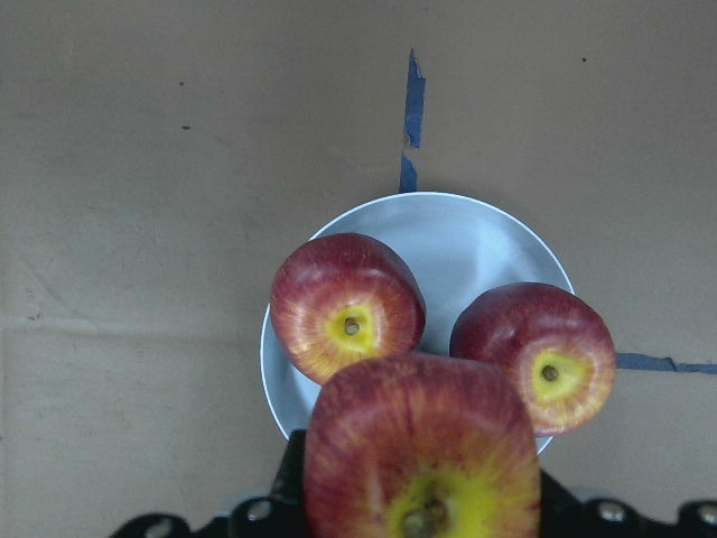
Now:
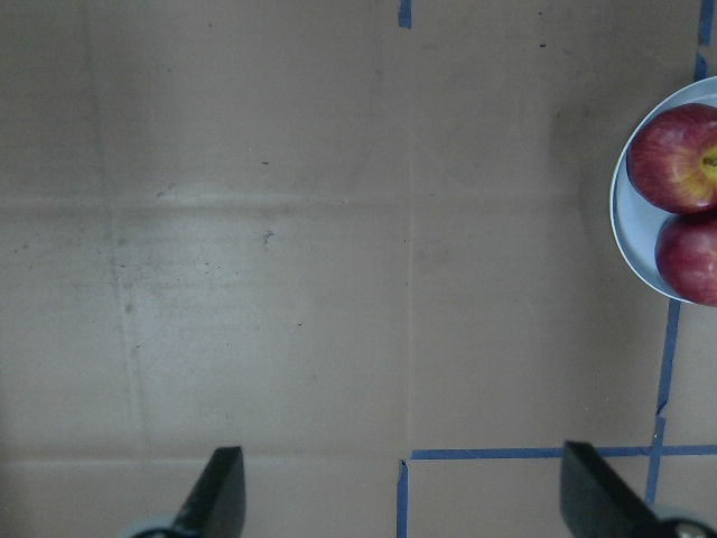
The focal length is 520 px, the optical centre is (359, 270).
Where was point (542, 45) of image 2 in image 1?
[186, 127]
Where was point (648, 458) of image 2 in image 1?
out of view
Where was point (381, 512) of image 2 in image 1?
out of view
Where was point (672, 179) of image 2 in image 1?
[294, 348]
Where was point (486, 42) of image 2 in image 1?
[107, 115]
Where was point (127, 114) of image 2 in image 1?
out of view
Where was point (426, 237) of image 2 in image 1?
[27, 374]
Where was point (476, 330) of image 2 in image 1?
[103, 508]
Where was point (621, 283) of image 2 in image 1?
hidden
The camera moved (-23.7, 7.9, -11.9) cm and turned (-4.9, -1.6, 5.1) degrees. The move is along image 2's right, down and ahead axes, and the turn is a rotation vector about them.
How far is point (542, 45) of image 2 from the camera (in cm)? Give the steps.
Same point in image 1: (186, 127)
Lens distortion: small
With the camera's turn undone = (186, 127) rotated by (4.9, 1.6, -5.1) degrees = (183, 95)
Disparity in x = 183 - 542 = -359 px
Pixels from centre = 183 - 359 = -176 px
Depth = (focal length * move right - pixels from centre * move ahead) / disparity = (520 * (-23.7) - (-176) * (-11.9)) / (-359) = (-12324 - 2094.4) / (-359) = -14418.4 / (-359) = 40.2 cm
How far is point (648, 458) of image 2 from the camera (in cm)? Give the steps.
Same point in image 1: out of view, so can't triangulate
Depth by eye: about 48.4 cm
